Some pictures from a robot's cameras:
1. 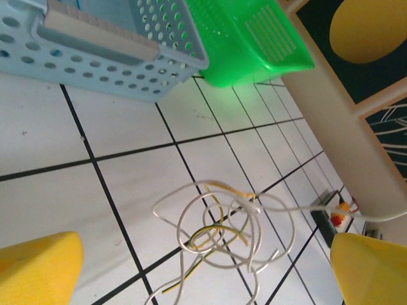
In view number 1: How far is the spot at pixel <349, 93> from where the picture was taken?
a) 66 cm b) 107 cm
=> a)
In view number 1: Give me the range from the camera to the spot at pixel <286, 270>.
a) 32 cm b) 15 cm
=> a)
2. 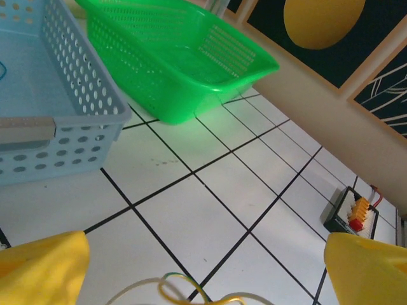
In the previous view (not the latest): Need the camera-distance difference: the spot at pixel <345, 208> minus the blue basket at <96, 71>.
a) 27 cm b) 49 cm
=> a)
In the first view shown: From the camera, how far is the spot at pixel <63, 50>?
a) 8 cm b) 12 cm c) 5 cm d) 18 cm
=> d)
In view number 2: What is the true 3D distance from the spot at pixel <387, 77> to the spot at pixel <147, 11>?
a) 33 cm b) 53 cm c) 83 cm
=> b)
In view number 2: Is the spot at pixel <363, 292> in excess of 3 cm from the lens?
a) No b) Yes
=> b)
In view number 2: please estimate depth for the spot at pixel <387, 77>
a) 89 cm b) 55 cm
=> b)
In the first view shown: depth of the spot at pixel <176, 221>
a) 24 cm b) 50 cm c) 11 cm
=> a)
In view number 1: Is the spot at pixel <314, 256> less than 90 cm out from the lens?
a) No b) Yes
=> b)
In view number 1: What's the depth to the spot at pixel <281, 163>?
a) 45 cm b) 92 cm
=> a)
